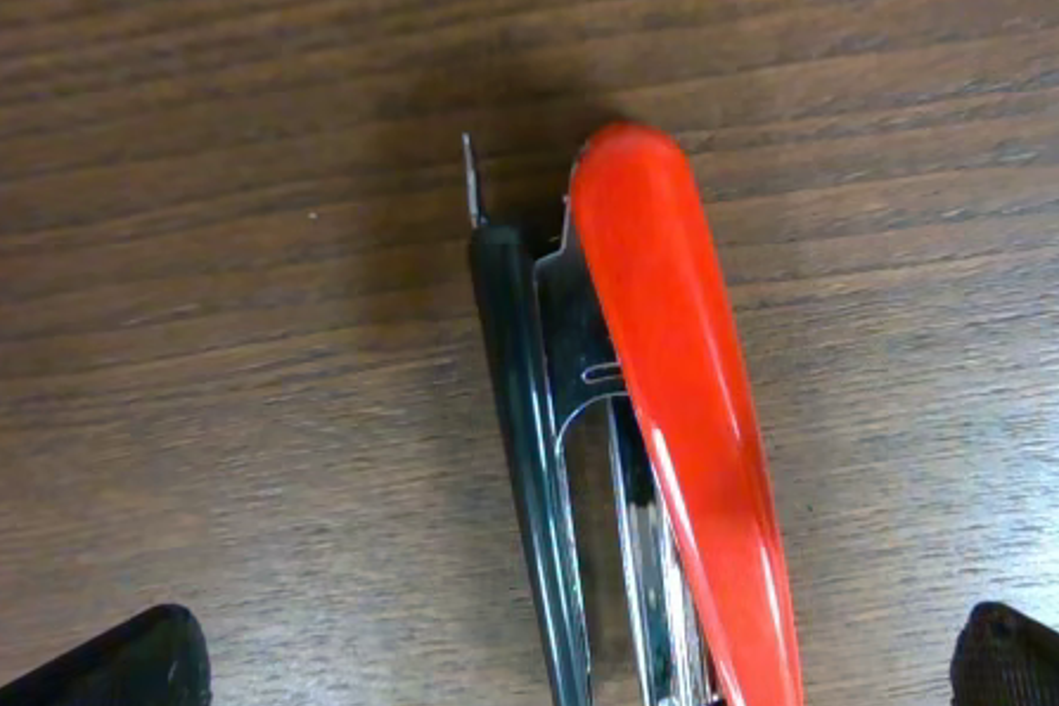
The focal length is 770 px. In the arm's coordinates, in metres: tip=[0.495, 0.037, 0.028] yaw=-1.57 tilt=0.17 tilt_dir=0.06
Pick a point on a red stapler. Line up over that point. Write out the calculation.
Red stapler: at (602, 311)
Spot straight below the gripper: (581, 556)
Offset right in the picture ≈ 0.003 m
Offset up in the picture ≈ 0.039 m
Picture right, in the arm's axes = (cos(yaw), sin(yaw)) = (cos(-1.57), sin(-1.57)) = (0.001, -1.000)
Picture up, in the arm's axes = (-sin(yaw), cos(yaw)) = (1.000, 0.001)
Move = offset right × picture right + offset up × picture up = 0.003 × (0.001, -1.000) + 0.039 × (1.000, 0.001) = (0.039, -0.003) m
Goal = tip + move = (0.495, 0.037) + (0.039, -0.003) = (0.534, 0.034) m
Length of the move = √(0.039² + (-0.003)²) = 0.039 m
Lined up to begin with (within 0.02 m)? 0.039 ≥ 0.02, so no
